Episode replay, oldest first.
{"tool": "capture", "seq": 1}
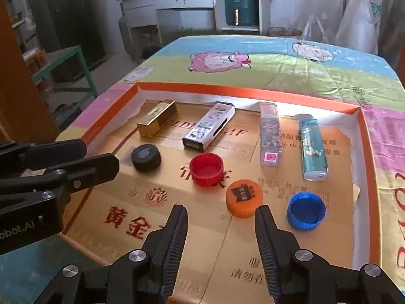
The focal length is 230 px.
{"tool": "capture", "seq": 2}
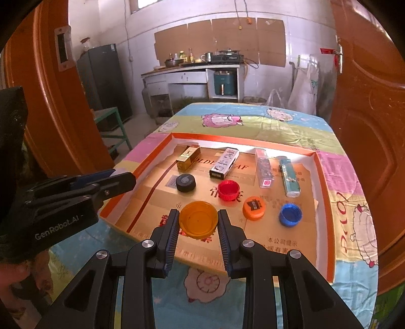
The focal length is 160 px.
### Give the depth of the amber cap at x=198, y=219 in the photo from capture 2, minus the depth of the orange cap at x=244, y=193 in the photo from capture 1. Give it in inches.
-2.6 inches

